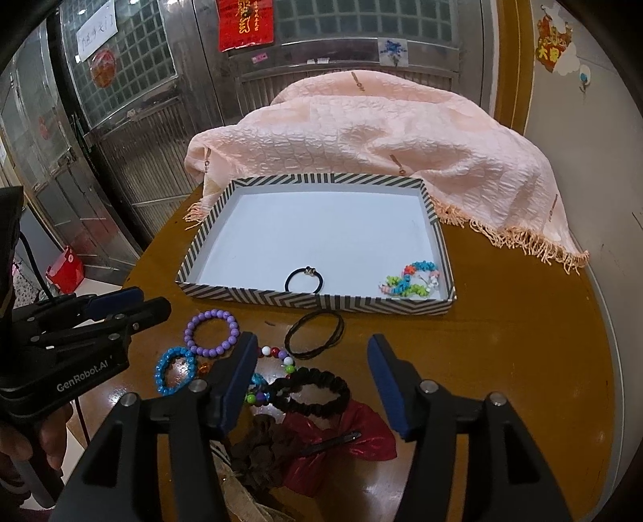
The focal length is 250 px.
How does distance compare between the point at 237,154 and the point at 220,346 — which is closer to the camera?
the point at 220,346

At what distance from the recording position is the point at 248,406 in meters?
0.22

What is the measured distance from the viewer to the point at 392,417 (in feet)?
0.24

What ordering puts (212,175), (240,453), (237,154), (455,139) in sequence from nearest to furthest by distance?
(240,453) < (455,139) < (212,175) < (237,154)

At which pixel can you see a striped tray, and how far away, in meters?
[257,294], 0.263 meters

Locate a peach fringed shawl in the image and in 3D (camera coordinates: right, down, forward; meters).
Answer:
[382,133], at (0.130, -0.256, 0.381)

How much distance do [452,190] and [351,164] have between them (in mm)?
180

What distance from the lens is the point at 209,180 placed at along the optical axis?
15.64 inches

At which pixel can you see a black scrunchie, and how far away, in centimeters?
[314,392], 22.0 centimeters

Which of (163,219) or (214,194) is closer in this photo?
(214,194)

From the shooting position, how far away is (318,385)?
0.22m

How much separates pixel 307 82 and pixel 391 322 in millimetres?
597

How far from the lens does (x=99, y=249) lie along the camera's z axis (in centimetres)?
140.9

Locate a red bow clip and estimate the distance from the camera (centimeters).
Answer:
(343, 449), 17.0 centimeters

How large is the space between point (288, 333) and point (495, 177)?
1.225 feet

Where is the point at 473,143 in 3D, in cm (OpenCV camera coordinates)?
(25.0, -20.1, 27.8)

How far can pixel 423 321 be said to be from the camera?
0.25 meters

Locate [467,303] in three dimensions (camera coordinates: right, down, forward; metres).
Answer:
(0.191, 0.036, 0.255)

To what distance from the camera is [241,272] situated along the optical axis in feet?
1.05

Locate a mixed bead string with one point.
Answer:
[281, 354]

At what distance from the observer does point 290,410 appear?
201 mm

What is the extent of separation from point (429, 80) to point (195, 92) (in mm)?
705

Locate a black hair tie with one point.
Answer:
(304, 278)
